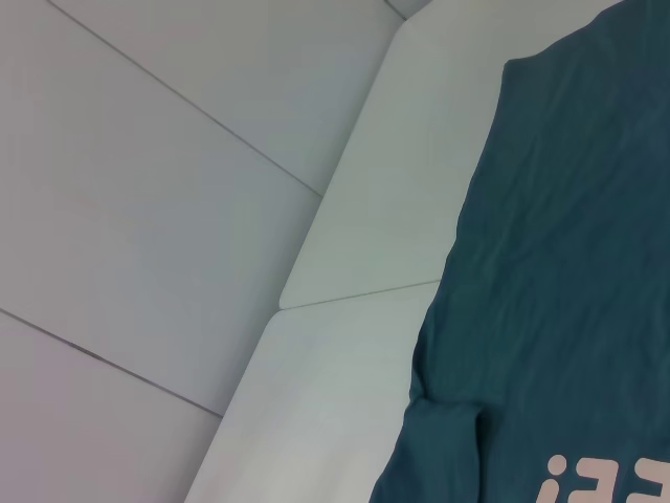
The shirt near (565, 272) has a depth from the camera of 50.1 centimetres.
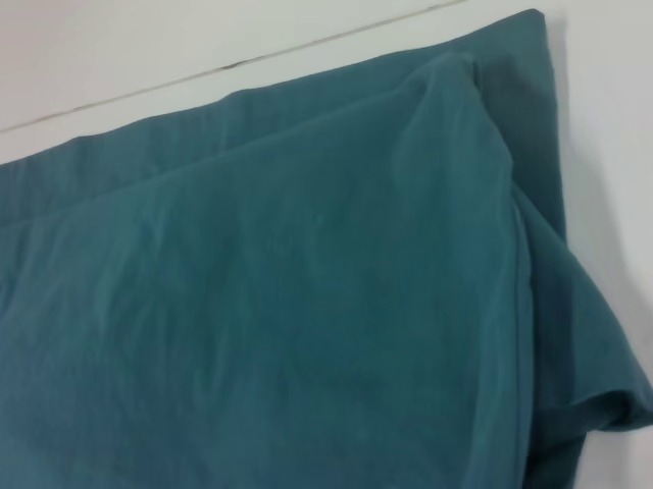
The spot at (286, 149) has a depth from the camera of 30.5 centimetres.
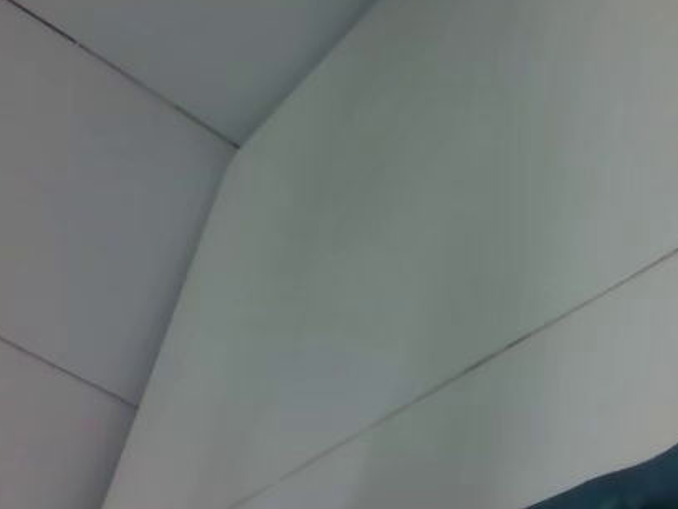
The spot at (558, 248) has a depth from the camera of 51.6 centimetres.
